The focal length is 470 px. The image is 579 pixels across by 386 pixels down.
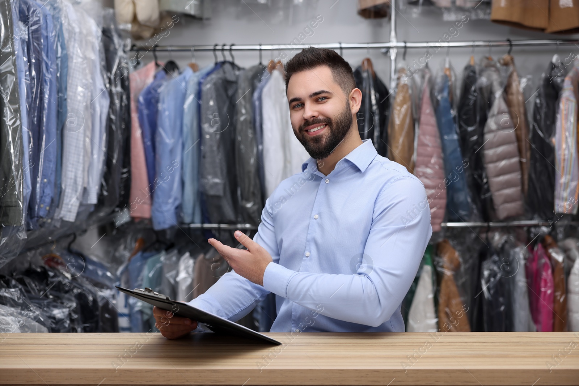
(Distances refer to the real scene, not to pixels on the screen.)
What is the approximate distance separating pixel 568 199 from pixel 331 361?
68.3 inches

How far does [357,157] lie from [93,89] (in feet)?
4.22

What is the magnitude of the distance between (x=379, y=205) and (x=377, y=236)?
0.11 m

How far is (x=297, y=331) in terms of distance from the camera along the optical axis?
3.89ft

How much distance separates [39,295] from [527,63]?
269 centimetres

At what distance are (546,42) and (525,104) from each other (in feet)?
1.40

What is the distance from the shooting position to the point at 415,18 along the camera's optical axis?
269 centimetres

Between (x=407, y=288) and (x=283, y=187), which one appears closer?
(x=407, y=288)

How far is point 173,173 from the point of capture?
226 centimetres

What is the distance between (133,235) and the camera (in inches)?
104

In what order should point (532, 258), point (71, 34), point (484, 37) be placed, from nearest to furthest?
point (71, 34), point (532, 258), point (484, 37)

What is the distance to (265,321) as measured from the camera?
2.23 m

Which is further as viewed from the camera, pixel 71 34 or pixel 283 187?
pixel 71 34

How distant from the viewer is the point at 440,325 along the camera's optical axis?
2.19m

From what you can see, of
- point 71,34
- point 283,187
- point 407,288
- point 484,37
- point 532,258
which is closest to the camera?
point 407,288

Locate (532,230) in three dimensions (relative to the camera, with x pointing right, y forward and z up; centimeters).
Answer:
(123, 237, -19)

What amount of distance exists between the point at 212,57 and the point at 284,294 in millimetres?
2054

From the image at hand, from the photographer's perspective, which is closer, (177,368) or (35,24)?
(177,368)

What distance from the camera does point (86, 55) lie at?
76.3 inches

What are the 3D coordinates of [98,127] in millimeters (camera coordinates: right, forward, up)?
(-816, 2004, 280)

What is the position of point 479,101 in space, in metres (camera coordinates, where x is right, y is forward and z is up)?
(0.89, 2.19, 0.43)

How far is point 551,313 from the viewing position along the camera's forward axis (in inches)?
83.2

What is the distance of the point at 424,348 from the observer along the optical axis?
898 mm
